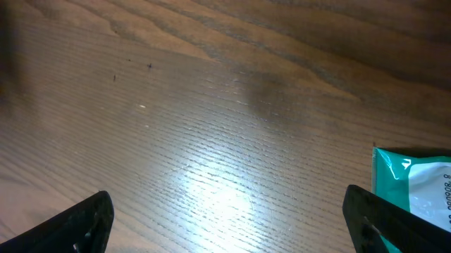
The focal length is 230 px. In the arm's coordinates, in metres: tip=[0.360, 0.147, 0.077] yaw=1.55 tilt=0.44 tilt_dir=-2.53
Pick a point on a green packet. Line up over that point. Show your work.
Green packet: at (411, 178)
Where the gripper would land: (253, 161)
Error right in the picture ≈ 0.101 m
Error up in the picture ≈ -0.002 m
Picture right, in the arm's axes = (cos(yaw), sin(yaw)) = (cos(1.55), sin(1.55)) = (0.021, 1.000)
Picture up, in the arm's axes = (-sin(yaw), cos(yaw)) = (-1.000, 0.021)
Move = error right × picture right + error up × picture up = 0.101 × (0.021, 1.000) + (-0.002) × (-1.000, 0.021) = (0.004, 0.101) m
Goal = tip + move = (0.360, 0.147) + (0.004, 0.101) = (0.364, 0.248) m
Length of the move = √(0.004² + 0.101²) = 0.101 m
Lined up to begin with (within 0.02 m)? 0.101 ≥ 0.02, so no
